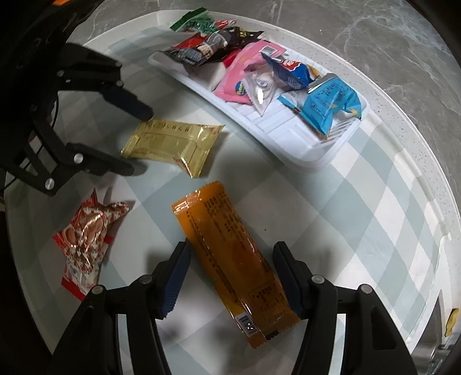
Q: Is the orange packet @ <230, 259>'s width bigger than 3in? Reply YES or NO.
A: NO
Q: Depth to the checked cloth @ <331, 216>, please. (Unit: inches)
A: About 5.5in from the camera.
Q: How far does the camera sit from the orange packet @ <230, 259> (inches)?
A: It's roughly 4.5in from the lens.
